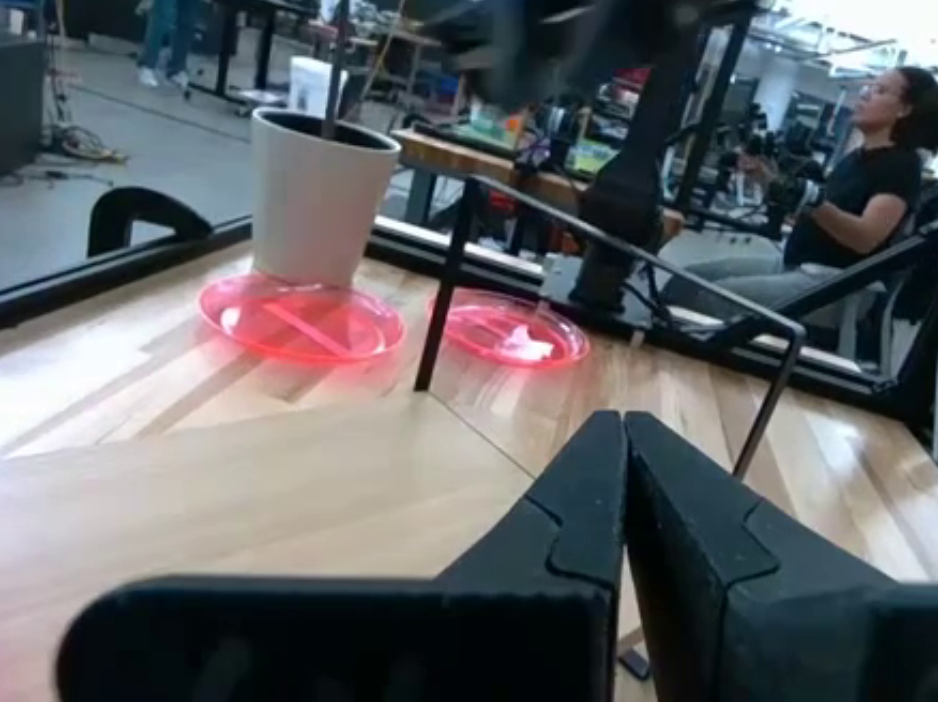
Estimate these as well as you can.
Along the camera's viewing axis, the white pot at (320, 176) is 59.9 cm out.
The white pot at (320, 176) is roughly 10.2 cm across.
